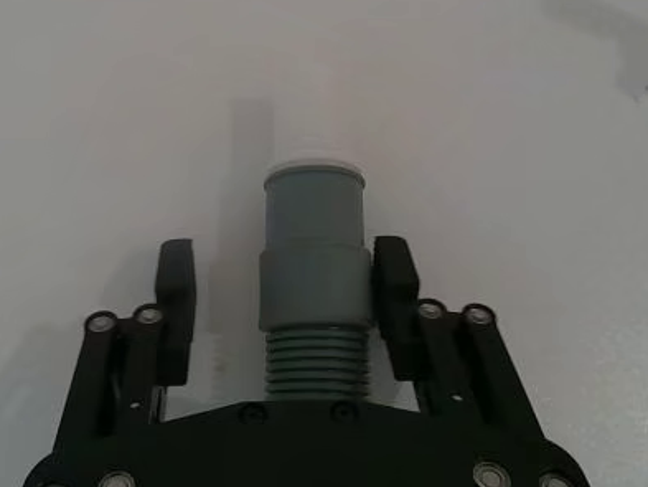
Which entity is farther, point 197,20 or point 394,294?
point 197,20

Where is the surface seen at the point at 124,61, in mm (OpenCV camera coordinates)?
(-70, -64, 220)

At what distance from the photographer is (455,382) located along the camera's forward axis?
0.471 feet

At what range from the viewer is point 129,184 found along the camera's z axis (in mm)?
207

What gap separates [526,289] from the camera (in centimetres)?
20.0

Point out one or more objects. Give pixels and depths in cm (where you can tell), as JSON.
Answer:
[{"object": "cuff", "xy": [312, 261], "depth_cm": 16.4}, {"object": "whitish spigot", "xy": [312, 159]}]

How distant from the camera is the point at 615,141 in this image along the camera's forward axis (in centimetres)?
21.7

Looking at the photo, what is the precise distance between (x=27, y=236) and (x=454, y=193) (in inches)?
5.39

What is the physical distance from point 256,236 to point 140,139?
0.052 meters

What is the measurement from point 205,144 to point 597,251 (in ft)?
0.417

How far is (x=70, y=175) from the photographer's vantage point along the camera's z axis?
207mm

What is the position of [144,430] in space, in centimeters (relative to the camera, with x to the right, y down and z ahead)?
(-3.1, 3.2, 11.2)

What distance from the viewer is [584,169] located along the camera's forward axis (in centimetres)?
21.3

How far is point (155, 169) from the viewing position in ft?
0.686

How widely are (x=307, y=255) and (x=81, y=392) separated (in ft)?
0.202

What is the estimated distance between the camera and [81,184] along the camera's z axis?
0.207 metres

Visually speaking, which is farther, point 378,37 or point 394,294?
point 378,37
